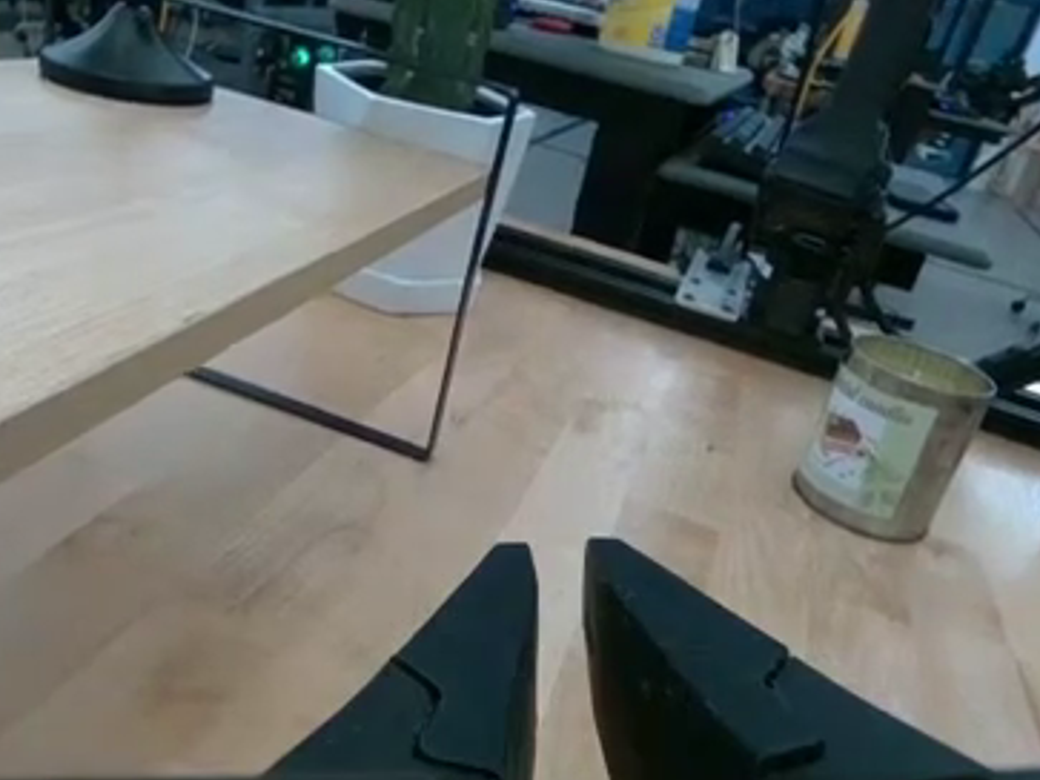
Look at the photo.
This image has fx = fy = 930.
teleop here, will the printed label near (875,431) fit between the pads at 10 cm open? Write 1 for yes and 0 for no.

1

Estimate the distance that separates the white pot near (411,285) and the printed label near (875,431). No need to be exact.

30 cm.

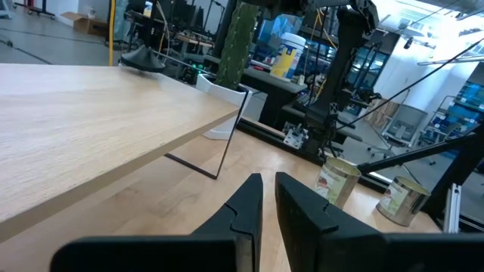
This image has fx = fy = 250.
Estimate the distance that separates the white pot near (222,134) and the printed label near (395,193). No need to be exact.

43 cm.

